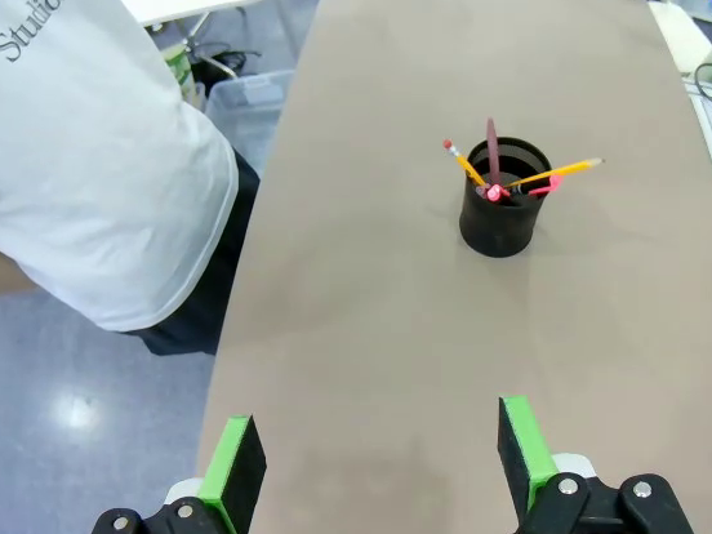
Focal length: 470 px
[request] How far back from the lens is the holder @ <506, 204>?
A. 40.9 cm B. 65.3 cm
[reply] A
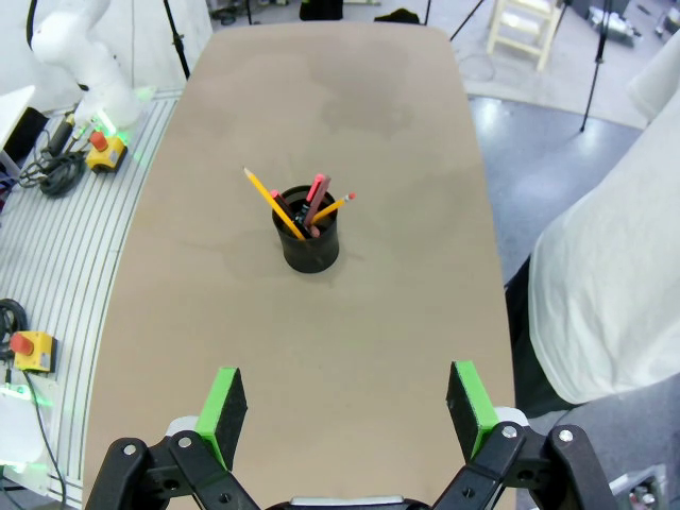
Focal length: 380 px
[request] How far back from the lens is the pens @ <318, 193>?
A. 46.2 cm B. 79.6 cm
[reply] A
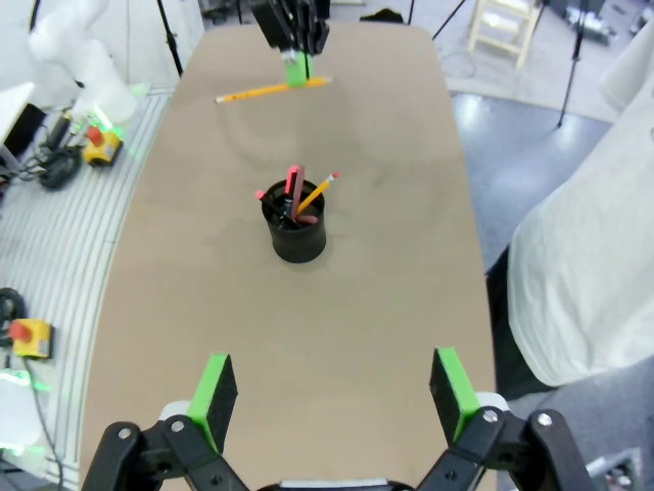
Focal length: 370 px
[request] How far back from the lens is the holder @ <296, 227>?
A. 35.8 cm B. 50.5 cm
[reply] B
